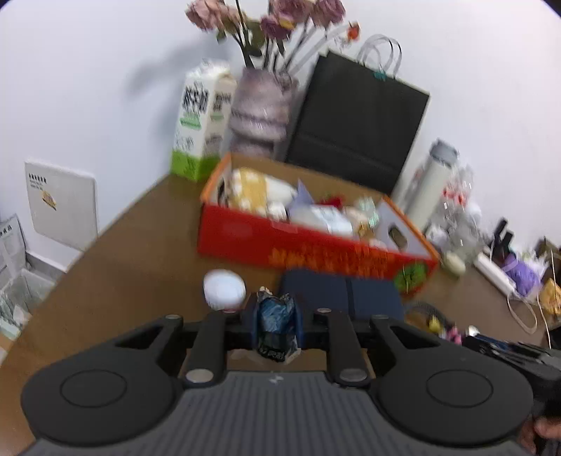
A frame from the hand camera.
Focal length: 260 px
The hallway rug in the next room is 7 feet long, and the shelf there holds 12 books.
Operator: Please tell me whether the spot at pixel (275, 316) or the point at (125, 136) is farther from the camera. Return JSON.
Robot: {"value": "point at (125, 136)"}
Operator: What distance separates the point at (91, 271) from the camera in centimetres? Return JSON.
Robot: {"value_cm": 22.6}
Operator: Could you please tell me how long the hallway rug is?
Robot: 7 feet
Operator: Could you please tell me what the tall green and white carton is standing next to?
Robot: The carton is standing next to a vase.
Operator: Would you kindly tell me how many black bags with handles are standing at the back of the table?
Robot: One bag
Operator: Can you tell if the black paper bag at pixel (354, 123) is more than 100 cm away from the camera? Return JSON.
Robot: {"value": false}
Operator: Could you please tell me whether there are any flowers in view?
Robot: Yes, there are flowers in view.
